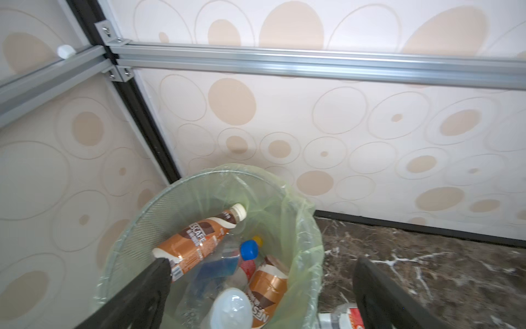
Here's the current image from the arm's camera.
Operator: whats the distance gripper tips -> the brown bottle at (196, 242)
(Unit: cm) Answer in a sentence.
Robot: Right now, the brown bottle at (196, 242) is 23.9 cm from the gripper tips.
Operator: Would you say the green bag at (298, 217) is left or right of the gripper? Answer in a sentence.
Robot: To reach the green bag at (298, 217), the hand has to go right.
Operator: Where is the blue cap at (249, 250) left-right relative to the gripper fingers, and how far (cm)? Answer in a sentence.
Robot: The lateral move that lines the hand up with the blue cap at (249, 250) is 2.1 cm left.
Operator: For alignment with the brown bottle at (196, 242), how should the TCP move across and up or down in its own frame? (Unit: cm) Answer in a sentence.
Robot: To center the brown bottle at (196, 242) on the tool axis, the gripper moves 10.4 cm left and 15.3 cm down.
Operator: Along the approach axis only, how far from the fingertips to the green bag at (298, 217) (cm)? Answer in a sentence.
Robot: The forward offset of the green bag at (298, 217) from the gripper's fingertips along the gripper's axis is 13.3 cm.
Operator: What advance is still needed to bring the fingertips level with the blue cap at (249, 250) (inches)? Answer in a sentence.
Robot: Moving straight along its axis, the tool tip reaches the level of the blue cap at (249, 250) after 6.8 in.
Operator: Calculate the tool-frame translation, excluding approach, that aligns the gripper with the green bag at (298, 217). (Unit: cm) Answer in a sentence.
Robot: To line the gripper up with the green bag at (298, 217) in its own frame, it should move 5.2 cm right and 8.7 cm down.
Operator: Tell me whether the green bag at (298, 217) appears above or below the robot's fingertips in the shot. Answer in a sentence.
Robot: The green bag at (298, 217) appears above the robot's fingertips in the shot.
